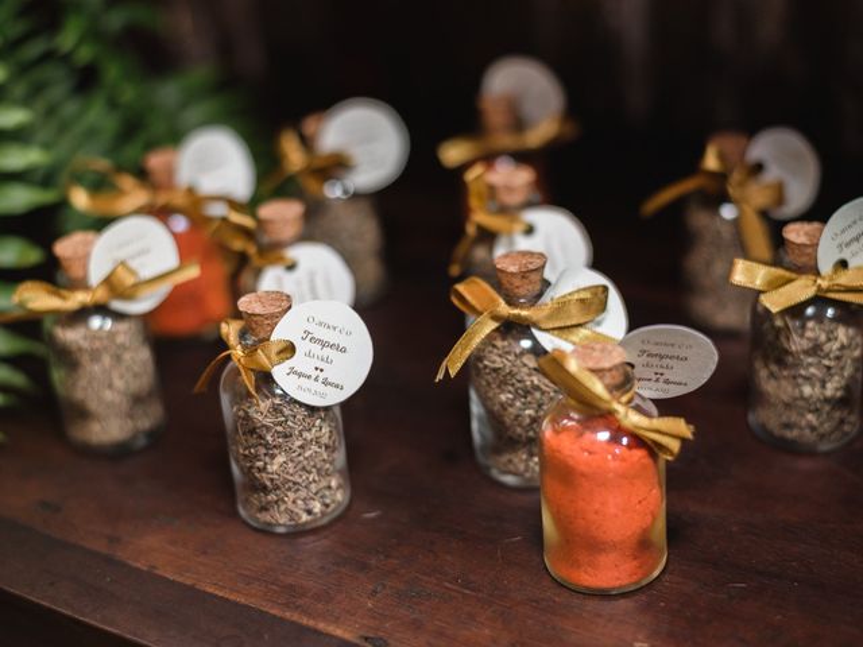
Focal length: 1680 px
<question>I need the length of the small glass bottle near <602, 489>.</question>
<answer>3 in</answer>
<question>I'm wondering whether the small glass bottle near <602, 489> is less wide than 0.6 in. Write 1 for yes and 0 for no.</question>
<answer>0</answer>
